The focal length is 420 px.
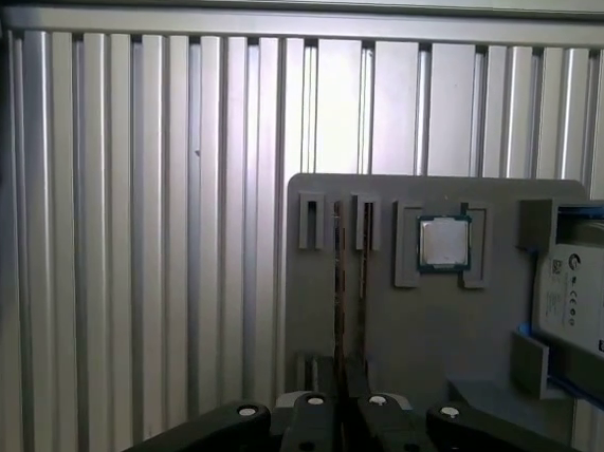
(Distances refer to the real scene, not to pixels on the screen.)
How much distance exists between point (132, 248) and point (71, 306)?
60 mm

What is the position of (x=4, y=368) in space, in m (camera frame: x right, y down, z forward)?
(-0.210, 0.101, 0.292)

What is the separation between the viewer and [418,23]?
11.24 inches

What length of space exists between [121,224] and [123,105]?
8.1cm

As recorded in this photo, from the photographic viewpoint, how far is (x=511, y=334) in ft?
0.94

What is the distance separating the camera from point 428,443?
86 mm

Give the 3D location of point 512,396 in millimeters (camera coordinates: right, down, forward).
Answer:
(148, 120, 286)

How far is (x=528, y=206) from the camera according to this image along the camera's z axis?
0.27 meters

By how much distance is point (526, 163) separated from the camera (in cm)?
28.8

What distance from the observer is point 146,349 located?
0.29 meters

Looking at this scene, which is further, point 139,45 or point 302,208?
point 139,45

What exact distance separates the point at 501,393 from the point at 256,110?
0.26 meters

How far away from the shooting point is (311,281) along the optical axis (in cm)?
28.6

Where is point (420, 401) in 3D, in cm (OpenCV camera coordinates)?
(8.4, 12.4, 28.8)

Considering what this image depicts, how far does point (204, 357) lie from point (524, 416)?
22.8 centimetres

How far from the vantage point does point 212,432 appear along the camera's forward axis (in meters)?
0.09

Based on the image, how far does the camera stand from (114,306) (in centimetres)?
29.1

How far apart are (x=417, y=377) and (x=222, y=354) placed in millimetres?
138

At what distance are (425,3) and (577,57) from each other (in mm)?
111

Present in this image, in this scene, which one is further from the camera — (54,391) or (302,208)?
(54,391)
